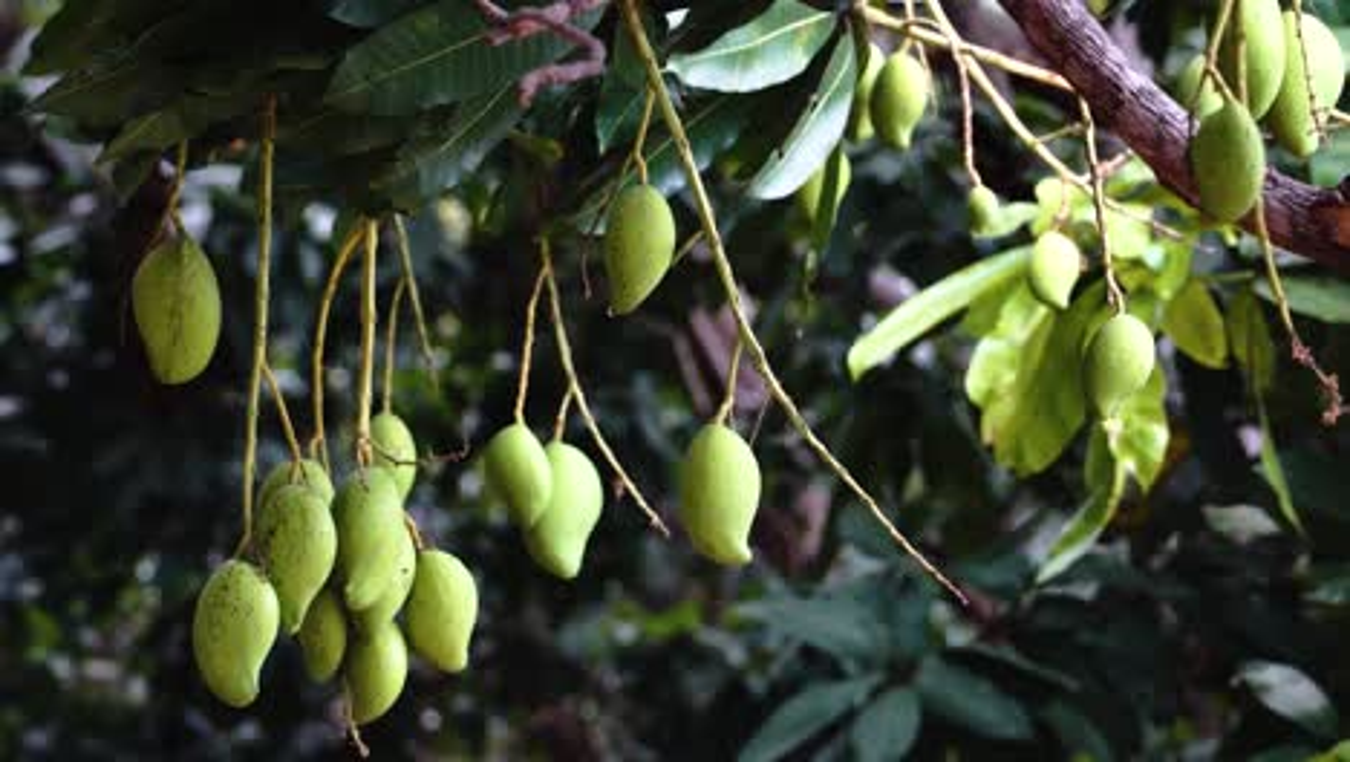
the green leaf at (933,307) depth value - 2.37 metres.
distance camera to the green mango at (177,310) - 1.77 metres.
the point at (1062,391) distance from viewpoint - 2.36 metres.
